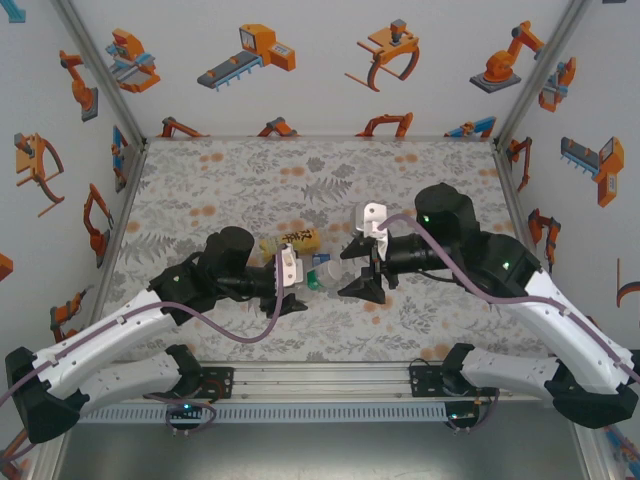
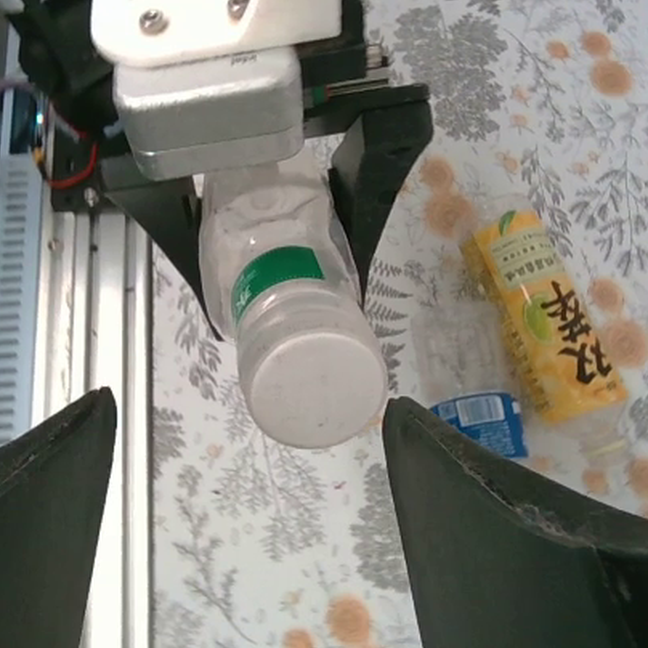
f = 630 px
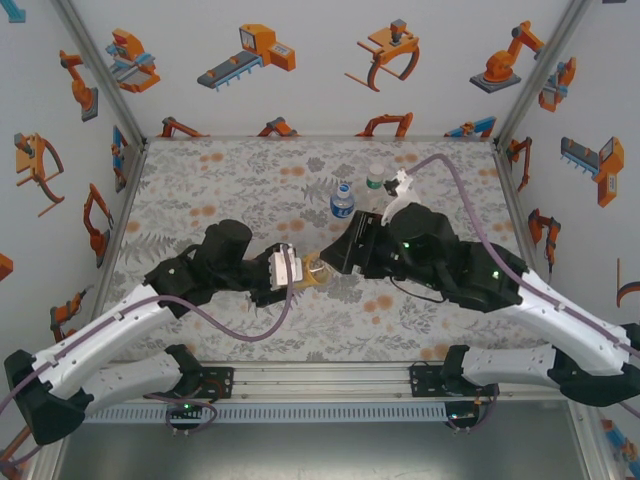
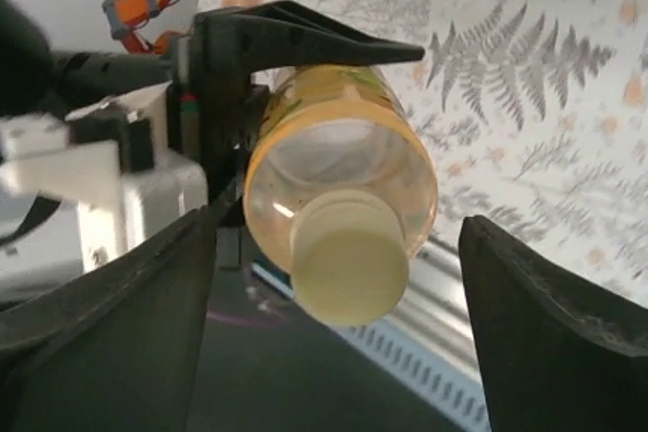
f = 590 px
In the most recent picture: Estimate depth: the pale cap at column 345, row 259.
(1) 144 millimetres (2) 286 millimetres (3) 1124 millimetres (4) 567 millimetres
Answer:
1
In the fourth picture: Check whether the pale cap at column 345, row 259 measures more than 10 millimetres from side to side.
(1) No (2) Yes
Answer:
2
